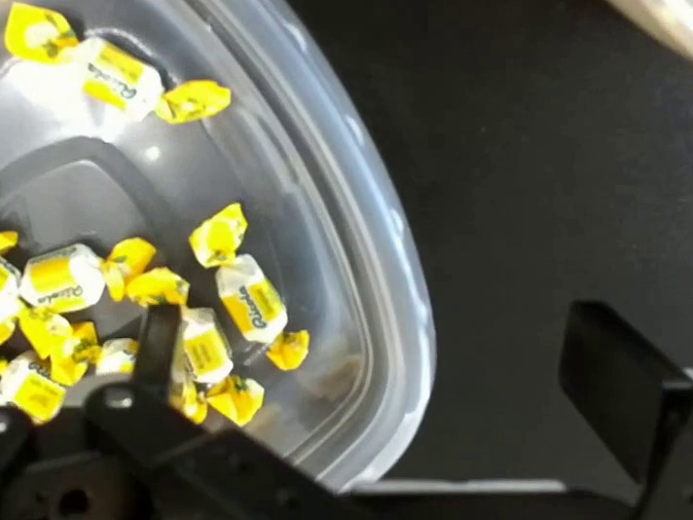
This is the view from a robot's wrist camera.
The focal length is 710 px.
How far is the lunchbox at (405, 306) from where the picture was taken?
Roughly 211 mm.
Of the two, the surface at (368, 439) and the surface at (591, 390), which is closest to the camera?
The surface at (591, 390).
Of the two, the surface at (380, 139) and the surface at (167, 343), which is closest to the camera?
The surface at (167, 343).
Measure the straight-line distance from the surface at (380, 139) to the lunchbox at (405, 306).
Roughly 57 mm.
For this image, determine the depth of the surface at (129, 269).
Roughly 217 mm.
